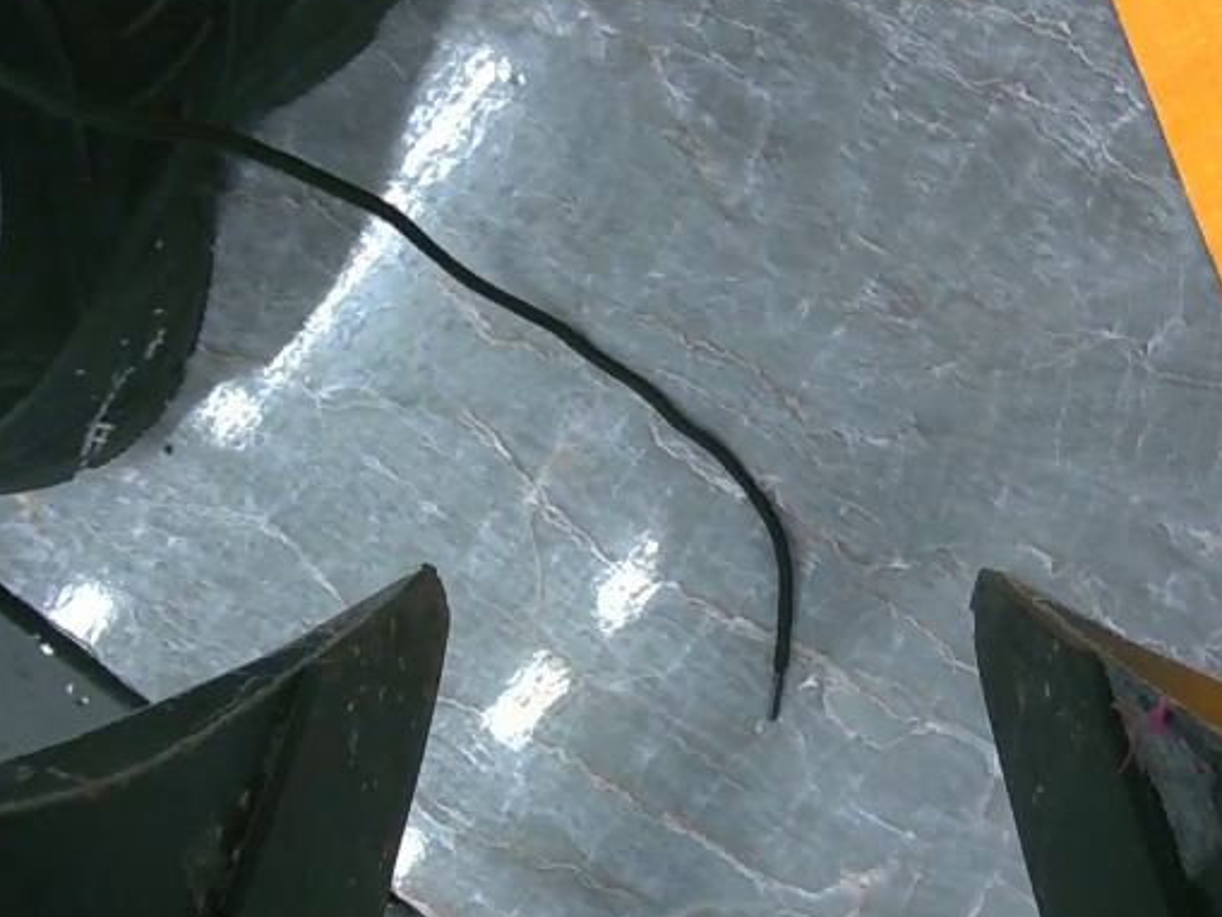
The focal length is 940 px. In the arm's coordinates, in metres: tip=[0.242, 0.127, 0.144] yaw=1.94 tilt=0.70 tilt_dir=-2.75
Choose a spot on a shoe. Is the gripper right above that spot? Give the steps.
Shoe: pixel (188, 3)
Going straight down, the gripper lands at: (720, 466)
Error right in the image: about -0.108 m
Error up in the image: about 0.108 m
Image right, in the arm's axes = (cos(yaw), sin(yaw)) = (cos(1.94), sin(1.94)) = (-0.361, 0.933)
Image up, in the arm's axes = (-sin(yaw), cos(yaw)) = (-0.933, -0.361)
Move = error right * image right + error up * image up = -0.108 * (-0.361, 0.933) + 0.108 * (-0.933, -0.361) = (-0.062, -0.140) m
New position = tip + move = (0.242, 0.127) + (-0.062, -0.140) = (0.180, -0.013) m
Distance to move = sqrt((-0.062)^2 + (-0.140)^2) = 0.153 m
Lined up (within 0.02 m)? 0.153 >= 0.02, so no
